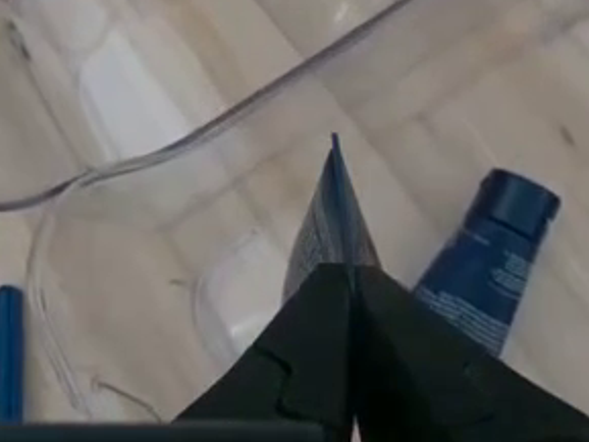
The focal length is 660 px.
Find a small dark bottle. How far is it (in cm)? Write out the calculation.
Position in the image: (469, 288)
Edges: (457, 232), (528, 276)
Apparent size = √((528 - 457)² + (276 - 232)²) = 84 px
Actual size ≈ 2.9 cm
Distance = focal length · actual size / apparent size = 660 · 2.9 / 84 = 22.8 cm
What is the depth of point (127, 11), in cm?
30.8
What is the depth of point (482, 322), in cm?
23.8
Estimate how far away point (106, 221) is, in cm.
28.6
